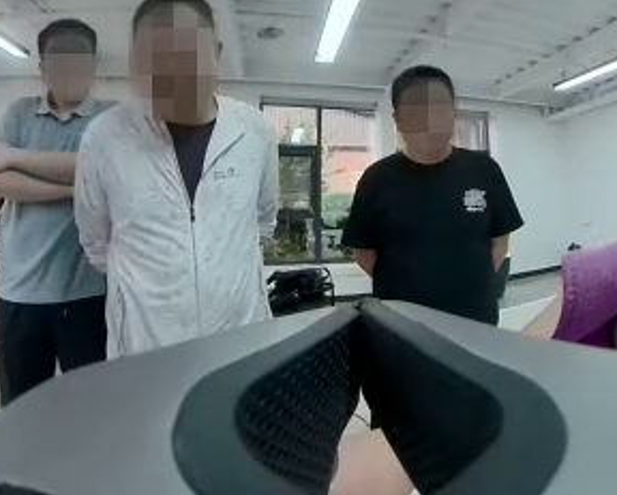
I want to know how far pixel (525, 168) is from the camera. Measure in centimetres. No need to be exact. 380 centimetres
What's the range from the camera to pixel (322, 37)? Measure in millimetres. 2051 millimetres
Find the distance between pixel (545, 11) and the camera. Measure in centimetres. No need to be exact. 175 centimetres
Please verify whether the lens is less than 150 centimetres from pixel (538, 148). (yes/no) no
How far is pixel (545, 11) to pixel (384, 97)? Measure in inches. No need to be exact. 84 inches
